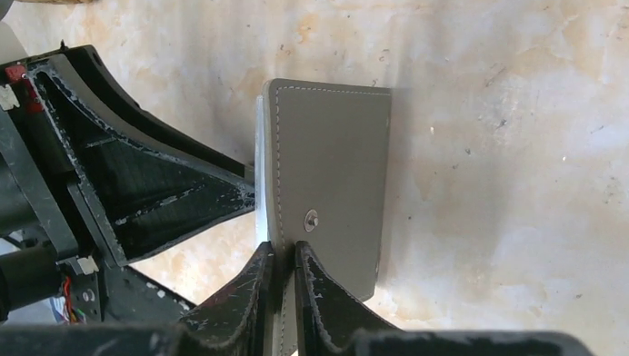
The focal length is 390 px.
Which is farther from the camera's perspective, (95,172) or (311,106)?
(95,172)

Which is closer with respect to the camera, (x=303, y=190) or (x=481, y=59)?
(x=303, y=190)

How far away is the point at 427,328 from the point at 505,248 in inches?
2.32

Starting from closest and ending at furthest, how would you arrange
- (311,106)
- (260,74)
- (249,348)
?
(249,348) < (311,106) < (260,74)

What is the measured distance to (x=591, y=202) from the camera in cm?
15.2

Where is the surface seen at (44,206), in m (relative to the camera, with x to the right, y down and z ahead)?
(-0.119, 0.013, 0.166)

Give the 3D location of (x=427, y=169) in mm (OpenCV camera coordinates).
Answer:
(52, -4, 186)

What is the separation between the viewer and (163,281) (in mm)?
336

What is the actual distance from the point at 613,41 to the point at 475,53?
0.147ft

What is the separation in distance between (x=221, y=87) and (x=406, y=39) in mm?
125

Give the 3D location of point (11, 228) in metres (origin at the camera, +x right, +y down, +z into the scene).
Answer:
(-0.147, 0.024, 0.181)

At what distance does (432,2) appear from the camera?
17.3cm

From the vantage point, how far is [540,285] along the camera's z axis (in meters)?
0.166

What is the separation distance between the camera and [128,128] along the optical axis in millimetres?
174

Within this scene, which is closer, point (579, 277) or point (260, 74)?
point (579, 277)

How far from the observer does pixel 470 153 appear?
6.84 inches

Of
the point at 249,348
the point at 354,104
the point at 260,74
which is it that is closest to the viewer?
the point at 249,348

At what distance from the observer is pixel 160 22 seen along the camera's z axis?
0.911ft

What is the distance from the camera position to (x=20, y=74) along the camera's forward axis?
6.17 inches

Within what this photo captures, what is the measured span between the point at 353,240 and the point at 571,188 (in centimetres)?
8.9

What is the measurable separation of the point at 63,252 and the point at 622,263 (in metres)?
0.233

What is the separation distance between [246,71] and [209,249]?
5.27 inches

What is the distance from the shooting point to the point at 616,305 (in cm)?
15.2
